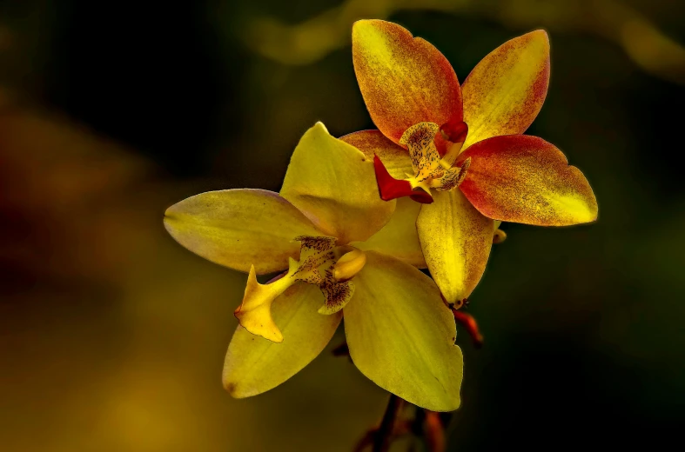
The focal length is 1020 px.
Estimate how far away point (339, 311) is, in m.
0.156
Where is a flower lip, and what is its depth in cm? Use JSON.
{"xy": [397, 186], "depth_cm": 13.8}
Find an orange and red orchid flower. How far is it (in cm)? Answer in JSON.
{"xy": [462, 145], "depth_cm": 15.3}
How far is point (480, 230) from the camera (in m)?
0.147
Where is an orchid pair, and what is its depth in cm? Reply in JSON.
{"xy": [387, 218], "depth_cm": 14.6}
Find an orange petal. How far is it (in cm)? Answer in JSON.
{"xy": [527, 183], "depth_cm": 14.7}
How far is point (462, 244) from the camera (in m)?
0.145
